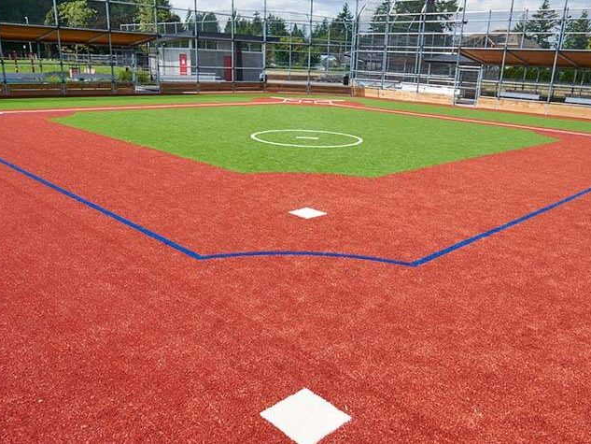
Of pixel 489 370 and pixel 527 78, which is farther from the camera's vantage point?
pixel 527 78

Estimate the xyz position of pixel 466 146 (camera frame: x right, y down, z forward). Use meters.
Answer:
(4.60, -2.03, 13.11)

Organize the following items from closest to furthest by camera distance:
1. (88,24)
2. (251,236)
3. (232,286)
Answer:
(232,286) → (251,236) → (88,24)

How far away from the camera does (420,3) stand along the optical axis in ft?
114

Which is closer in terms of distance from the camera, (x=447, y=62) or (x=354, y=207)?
(x=354, y=207)

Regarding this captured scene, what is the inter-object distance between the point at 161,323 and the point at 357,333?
1489mm

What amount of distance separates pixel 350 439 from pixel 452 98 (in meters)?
29.0

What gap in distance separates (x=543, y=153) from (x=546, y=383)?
10.7 metres

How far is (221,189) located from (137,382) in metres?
4.84

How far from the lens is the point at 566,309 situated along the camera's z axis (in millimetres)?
4191

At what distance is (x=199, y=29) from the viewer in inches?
1263

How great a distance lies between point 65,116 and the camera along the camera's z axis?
1687cm

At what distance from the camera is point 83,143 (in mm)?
11579

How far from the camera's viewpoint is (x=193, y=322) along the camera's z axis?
12.7ft

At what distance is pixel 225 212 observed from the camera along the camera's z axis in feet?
21.6

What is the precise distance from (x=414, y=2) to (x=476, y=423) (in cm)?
3524

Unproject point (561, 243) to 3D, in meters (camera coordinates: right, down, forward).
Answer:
(3.22, 0.26, 5.84)

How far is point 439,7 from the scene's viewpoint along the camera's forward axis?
43503 millimetres

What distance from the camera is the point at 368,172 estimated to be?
9.23 m

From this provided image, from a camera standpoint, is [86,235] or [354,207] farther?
[354,207]

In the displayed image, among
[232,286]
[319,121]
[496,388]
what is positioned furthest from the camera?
[319,121]

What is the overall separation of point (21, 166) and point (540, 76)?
33.7m

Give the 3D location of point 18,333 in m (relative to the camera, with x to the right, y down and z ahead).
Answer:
(-2.01, 0.81, 3.71)
